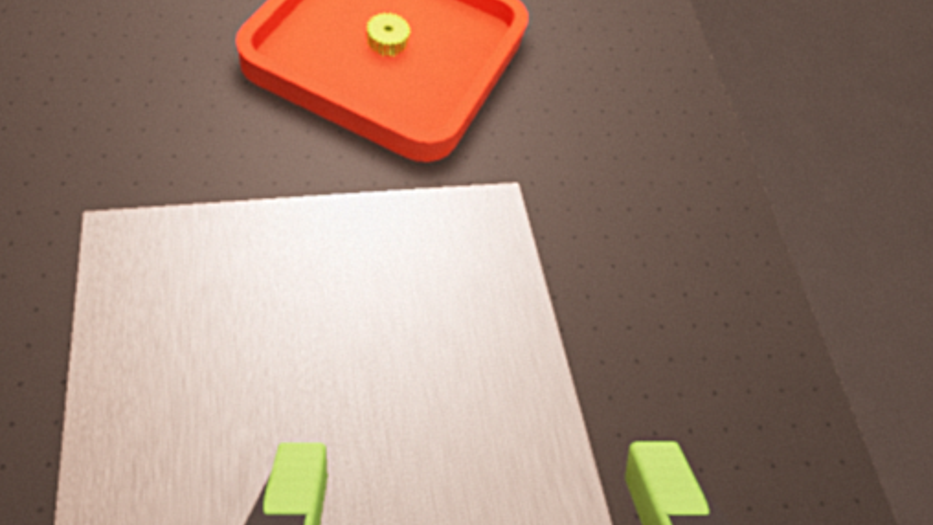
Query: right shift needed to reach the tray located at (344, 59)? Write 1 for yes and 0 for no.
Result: 0
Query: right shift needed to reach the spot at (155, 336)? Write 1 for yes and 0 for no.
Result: 0
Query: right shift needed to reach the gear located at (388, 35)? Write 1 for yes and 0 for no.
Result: 0
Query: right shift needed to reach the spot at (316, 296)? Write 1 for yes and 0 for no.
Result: 0
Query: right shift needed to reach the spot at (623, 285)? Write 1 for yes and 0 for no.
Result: 1
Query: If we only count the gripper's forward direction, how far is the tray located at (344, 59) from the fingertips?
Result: Around 337mm
